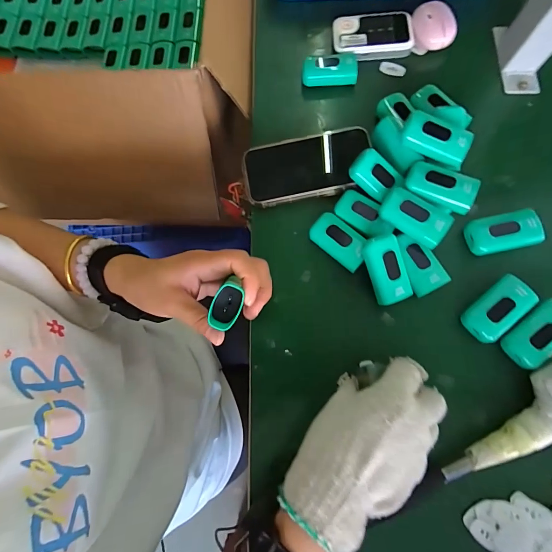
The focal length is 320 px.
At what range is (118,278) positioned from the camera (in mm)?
276

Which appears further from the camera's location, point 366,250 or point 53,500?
point 366,250

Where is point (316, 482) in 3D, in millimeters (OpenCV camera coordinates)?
(28, 141, 219)

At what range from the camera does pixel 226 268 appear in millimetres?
257

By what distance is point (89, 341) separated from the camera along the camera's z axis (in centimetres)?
30.5

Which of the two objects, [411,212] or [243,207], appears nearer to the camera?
[411,212]

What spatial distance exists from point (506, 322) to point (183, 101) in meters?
0.412

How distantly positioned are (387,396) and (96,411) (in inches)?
9.44

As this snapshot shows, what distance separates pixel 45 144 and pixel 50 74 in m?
0.087

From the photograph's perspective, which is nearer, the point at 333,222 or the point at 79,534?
the point at 79,534

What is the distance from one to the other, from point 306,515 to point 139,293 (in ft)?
0.675

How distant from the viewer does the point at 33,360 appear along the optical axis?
23.8 centimetres

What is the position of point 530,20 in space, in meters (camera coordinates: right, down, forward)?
(0.277, -0.278, 0.350)

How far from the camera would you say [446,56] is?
1.321 feet

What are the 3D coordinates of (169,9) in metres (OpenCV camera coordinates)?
(-0.158, -0.395, 0.478)

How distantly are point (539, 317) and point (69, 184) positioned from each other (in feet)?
1.887

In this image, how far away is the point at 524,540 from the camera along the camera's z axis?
27.8 cm

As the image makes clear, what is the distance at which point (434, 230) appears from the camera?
1.033ft

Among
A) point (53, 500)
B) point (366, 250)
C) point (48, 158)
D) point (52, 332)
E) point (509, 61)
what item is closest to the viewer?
point (53, 500)

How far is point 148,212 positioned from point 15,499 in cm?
35.9

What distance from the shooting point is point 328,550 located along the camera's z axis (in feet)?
0.680

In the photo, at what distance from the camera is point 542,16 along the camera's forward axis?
0.336 m

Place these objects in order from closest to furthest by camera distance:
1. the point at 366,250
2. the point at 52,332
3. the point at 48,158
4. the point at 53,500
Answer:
the point at 53,500 → the point at 52,332 → the point at 366,250 → the point at 48,158
